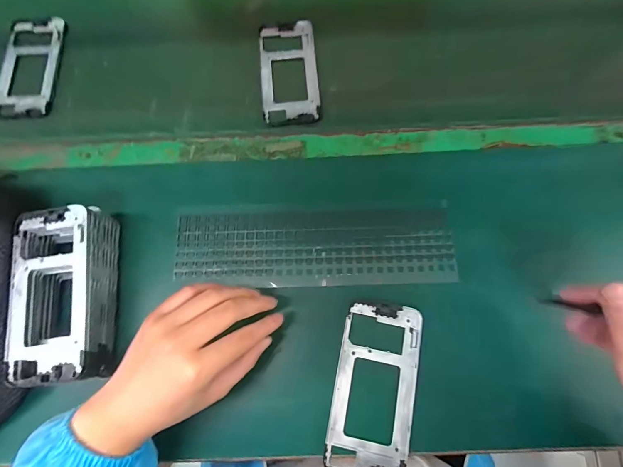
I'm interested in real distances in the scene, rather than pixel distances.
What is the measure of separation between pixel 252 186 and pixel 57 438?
0.271 meters

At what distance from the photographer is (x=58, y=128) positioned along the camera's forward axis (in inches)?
14.87

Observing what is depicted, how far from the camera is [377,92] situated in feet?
1.461

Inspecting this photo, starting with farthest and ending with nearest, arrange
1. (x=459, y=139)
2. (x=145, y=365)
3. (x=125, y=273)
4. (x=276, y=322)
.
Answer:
(x=459, y=139) > (x=125, y=273) > (x=276, y=322) > (x=145, y=365)

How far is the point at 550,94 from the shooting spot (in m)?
0.403

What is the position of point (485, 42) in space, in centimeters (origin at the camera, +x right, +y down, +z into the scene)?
(23.7, -26.0, 41.1)

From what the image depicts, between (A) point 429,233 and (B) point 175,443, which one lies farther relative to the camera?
(A) point 429,233

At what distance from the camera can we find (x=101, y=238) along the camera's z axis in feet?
1.006

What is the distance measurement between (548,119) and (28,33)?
2.375ft

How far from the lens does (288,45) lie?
421 millimetres

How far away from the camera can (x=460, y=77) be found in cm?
41.5

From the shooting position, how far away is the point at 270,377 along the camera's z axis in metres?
0.306

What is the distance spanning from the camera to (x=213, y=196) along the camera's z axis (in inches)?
13.88

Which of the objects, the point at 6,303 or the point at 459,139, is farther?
the point at 459,139

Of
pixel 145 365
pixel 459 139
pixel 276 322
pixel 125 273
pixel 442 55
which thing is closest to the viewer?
pixel 145 365

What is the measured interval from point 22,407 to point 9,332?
0.083m

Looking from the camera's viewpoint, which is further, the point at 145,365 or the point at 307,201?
the point at 307,201

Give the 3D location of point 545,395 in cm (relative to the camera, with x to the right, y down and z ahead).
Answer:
(23.2, 16.0, 29.9)

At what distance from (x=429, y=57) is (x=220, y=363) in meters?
0.462

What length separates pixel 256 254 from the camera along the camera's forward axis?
1.097 ft

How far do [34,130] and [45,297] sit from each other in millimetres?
239

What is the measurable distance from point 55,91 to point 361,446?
56.5 centimetres

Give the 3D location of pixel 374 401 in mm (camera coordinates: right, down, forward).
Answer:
(61, 163, 292)
